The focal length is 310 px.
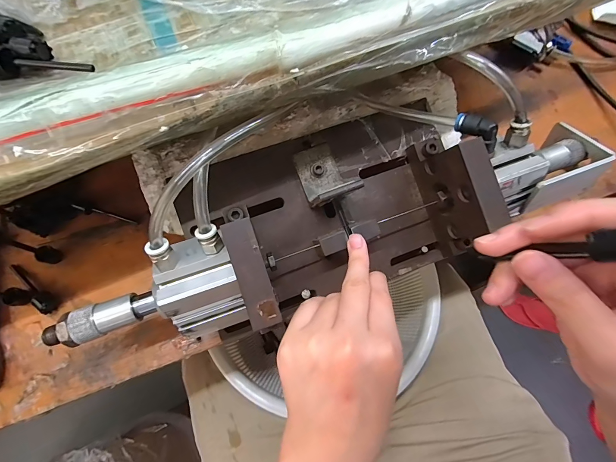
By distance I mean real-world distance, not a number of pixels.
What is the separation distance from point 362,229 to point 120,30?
0.218 m

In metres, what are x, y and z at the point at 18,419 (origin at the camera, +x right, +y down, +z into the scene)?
(-0.235, 0.153, 0.253)

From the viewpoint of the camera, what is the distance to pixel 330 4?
0.669ft

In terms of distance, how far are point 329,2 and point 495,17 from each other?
11.8 cm

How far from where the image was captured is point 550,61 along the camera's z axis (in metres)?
0.391

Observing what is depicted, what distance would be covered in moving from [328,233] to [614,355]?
18.6 centimetres

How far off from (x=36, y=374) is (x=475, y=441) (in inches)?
18.01

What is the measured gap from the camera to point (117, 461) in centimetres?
46.1

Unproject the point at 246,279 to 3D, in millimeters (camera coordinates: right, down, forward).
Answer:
(-39, 30, 197)

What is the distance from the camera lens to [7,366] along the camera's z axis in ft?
0.858

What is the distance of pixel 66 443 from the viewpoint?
885mm

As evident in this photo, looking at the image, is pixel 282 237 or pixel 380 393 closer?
pixel 380 393

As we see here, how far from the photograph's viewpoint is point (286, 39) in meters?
0.180

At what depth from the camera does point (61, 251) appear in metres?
0.292

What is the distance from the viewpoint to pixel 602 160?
25.8 centimetres

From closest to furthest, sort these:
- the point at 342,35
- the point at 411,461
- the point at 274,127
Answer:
the point at 342,35 < the point at 274,127 < the point at 411,461

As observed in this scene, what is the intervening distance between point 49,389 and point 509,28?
0.463m

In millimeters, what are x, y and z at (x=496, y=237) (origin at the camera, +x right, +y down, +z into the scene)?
(99, 3, 167)

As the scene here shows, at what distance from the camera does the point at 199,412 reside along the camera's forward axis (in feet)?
1.450

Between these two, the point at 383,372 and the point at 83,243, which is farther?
the point at 83,243

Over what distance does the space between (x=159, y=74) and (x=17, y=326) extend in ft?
0.875

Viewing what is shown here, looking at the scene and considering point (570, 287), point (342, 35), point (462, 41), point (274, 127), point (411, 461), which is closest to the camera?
point (570, 287)

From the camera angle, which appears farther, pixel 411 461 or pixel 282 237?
pixel 411 461
